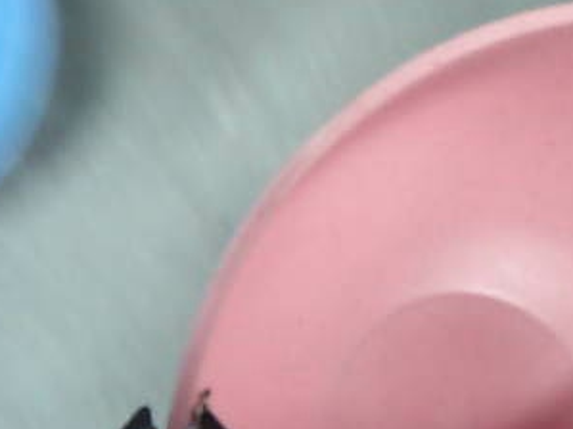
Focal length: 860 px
How far into the scene is the spot at (110, 326), counting from the camera? (in millimeters) Answer: 332 millimetres
Which one is closer up, the spot at (388, 380) or the spot at (64, 328)? Answer: The spot at (388, 380)
How much more remote from the camera is the spot at (451, 4) than the spot at (112, 119)? (in millimeters) Answer: 68 millimetres
At what distance from the camera does the spot at (73, 62) appear? (in millimeters) Answer: 341 millimetres
Quick one: depth of the spot at (112, 313)? (in millimeters) Answer: 333 millimetres
